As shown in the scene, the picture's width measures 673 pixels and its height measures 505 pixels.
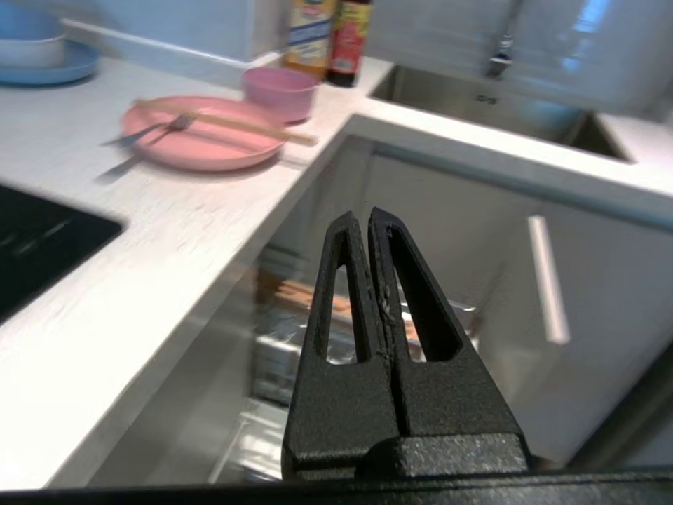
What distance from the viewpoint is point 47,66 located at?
2.112 feet

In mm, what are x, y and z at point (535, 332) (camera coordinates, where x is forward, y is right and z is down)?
(552, 242, 99)

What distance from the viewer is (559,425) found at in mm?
1091

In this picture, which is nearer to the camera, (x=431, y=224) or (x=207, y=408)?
(x=207, y=408)

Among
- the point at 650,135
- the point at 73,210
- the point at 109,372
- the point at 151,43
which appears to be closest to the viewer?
the point at 109,372

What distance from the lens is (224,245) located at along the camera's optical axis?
0.42 metres

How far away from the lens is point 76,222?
39.9 cm

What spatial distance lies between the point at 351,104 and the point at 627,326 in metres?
0.70

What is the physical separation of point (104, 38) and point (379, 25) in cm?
75.4

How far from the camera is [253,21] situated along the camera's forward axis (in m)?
0.74

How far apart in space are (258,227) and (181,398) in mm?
191

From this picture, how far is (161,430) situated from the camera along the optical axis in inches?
17.05

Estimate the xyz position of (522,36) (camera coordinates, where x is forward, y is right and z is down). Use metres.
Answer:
(1.206, 0.494, -0.576)

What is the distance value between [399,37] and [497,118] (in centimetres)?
35.8

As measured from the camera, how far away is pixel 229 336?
0.55 meters

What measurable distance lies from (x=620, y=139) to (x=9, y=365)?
107.3 cm

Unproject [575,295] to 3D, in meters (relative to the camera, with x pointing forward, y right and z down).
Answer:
(0.894, 0.472, 0.086)

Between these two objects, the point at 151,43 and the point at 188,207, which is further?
the point at 151,43

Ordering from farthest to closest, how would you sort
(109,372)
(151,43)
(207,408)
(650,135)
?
1. (650,135)
2. (151,43)
3. (207,408)
4. (109,372)

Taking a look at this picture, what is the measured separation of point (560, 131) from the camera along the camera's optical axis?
119.9cm

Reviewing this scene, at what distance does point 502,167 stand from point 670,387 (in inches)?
23.05

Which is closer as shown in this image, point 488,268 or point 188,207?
point 188,207

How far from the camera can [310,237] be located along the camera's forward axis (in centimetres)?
93.3
